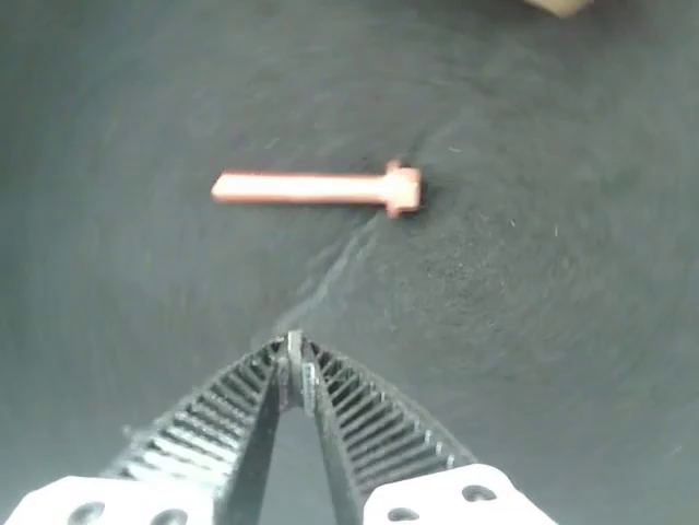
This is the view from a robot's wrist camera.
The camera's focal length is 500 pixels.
(1) If I'm looking through this camera, how far away is the point at x=28, y=329?
[A] 0.079 meters
[B] 0.209 meters
[C] 0.128 meters
Solution: B
(2) Say the depth of the lone copper bolt at x=311, y=187.
[A] 0.558 meters
[B] 0.175 meters
[C] 0.312 meters
Solution: B
(3) i need the depth for the point at x=367, y=203
[A] 0.118 meters
[B] 0.177 meters
Solution: B
(4) Camera-to-point at x=556, y=72 range?
[A] 0.156 meters
[B] 0.071 meters
[C] 0.033 meters
[D] 0.341 meters
Solution: A
(5) In terms of distance from the camera, does the point at x=658, y=126 exceed the point at x=522, y=330?
[A] Yes
[B] No
Solution: B
(6) Could you tell me how far apart the lone copper bolt at x=311, y=187 and the point at x=269, y=106 really are?
[A] 0.017 meters
[B] 0.010 meters
[C] 0.030 meters
Solution: C
(7) Say how far the point at x=556, y=72 is from the point at x=367, y=203.
[A] 0.035 meters
[B] 0.017 meters
[C] 0.008 meters
[D] 0.073 meters
Solution: D
(8) How long would a straight line from the point at x=658, y=126 to the point at x=659, y=282 be?
[A] 0.038 meters
[B] 0.056 meters
Solution: B
